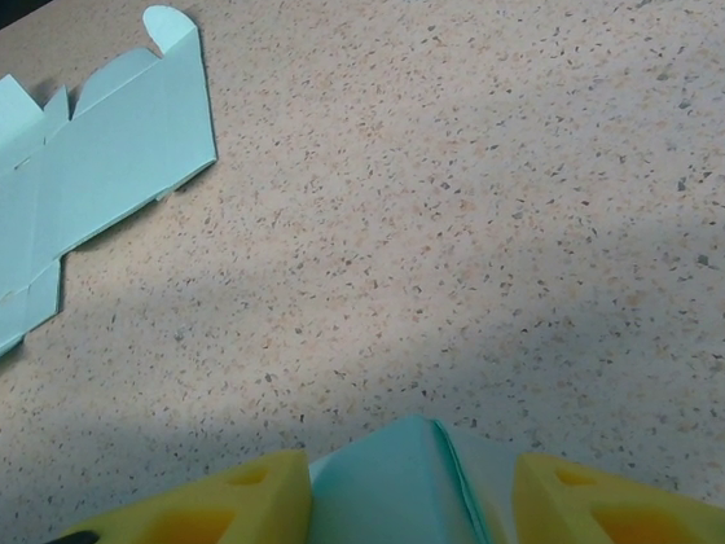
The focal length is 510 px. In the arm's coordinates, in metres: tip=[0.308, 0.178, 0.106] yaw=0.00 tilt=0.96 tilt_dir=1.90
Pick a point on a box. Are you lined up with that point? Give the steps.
Box: at (403, 507)
Going straight down, the gripper lands at: (418, 480)
Gap right in the image ≈ -0.003 m
Gap up in the image ≈ -0.004 m
Image right, in the arm's axes = (cos(yaw), sin(yaw)) = (cos(0.00), sin(0.00)) = (1.000, 0.000)
Image up, in the arm's axes = (-sin(yaw), cos(yaw)) = (0.000, 1.000)
Move = gap right × image right + gap up × image up = -0.003 × (1.000, 0.000) + (-0.004) × (0.000, 1.000) = (-0.003, -0.004) m
Target = tip + move = (0.308, 0.178) + (-0.003, -0.004) = (0.305, 0.174) m
Distance to move = √((-0.003)² + (-0.004)²) = 0.005 m
Lined up (within 0.02 m)? 0.005 < 0.02, so yes
